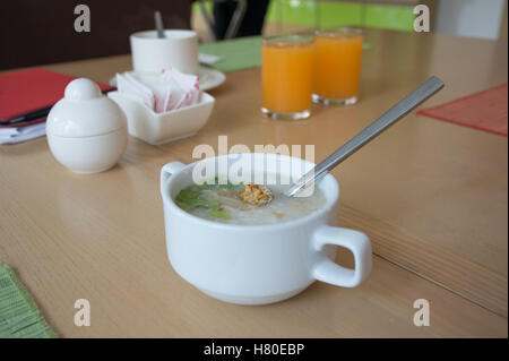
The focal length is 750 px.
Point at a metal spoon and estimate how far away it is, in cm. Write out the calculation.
Location: (369, 134)
Opposite edges: (285, 195), (441, 80)
Span in pixels = sqrt((441 - 285)^2 + (195 - 80)^2) = 194 px
True span: about 13.9 cm
Distance = focal length * true span / span in pixels = 750 * 13.9 / 194 = 53.7 cm
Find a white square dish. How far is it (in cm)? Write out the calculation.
Location: (165, 120)
Opposite edges: (127, 118), (206, 120)
Span in pixels = sqrt((206 - 127)^2 + (120 - 118)^2) = 79 px
True span: about 7.9 cm
Distance = focal length * true span / span in pixels = 750 * 7.9 / 79 = 75.0 cm
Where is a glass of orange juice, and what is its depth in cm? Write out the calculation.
Location: (287, 76)
Opposite edges: (285, 118), (288, 35)
Span in pixels = sqrt((288 - 285)^2 + (118 - 35)^2) = 83 px
True span: about 8.9 cm
Distance = focal length * true span / span in pixels = 750 * 8.9 / 83 = 80.4 cm
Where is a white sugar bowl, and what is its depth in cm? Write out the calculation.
Location: (86, 129)
Opposite edges: (76, 79), (96, 172)
Span in pixels = sqrt((96 - 76)^2 + (172 - 79)^2) = 95 px
True span: about 8.5 cm
Distance = focal length * true span / span in pixels = 750 * 8.5 / 95 = 67.1 cm
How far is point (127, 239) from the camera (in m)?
0.591
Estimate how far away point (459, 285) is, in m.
0.534
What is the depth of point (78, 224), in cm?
60.9
